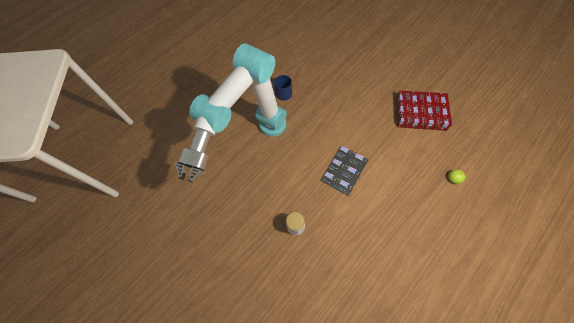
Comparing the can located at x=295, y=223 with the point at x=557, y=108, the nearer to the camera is the can located at x=295, y=223.
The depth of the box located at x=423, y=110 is 1.33 m.
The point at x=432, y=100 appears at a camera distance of 1.35 m.
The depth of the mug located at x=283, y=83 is 1.47 m.
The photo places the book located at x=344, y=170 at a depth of 1.28 m.
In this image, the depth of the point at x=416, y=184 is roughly 1.25 m.
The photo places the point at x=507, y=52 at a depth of 1.52 m.
